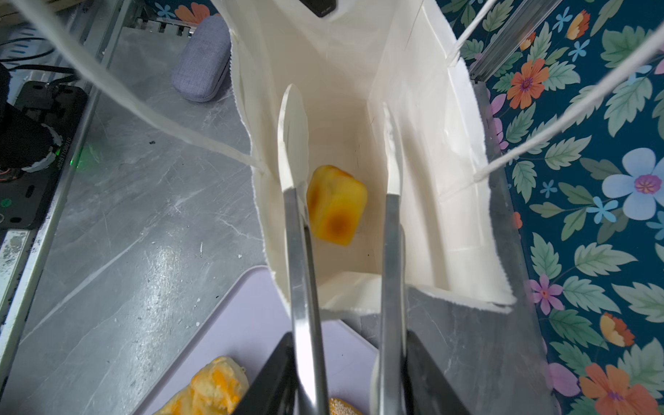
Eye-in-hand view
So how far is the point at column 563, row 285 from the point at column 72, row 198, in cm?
about 73.7 cm
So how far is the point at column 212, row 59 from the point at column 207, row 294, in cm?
about 33.5 cm
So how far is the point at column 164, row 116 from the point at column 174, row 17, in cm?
about 25.8 cm
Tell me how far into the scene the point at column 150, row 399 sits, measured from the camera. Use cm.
about 29.8 cm
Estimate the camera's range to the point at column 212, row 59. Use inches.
about 15.7 in
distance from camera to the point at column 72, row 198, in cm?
about 34.8 cm
